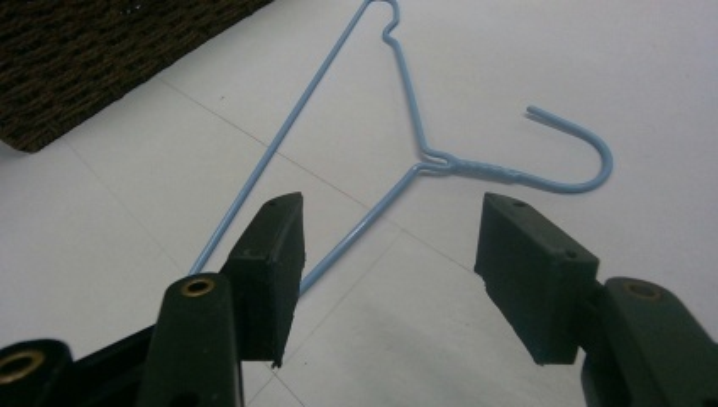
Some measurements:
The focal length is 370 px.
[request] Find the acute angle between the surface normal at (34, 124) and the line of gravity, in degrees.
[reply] 87 degrees
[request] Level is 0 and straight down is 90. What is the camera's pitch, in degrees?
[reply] 52 degrees
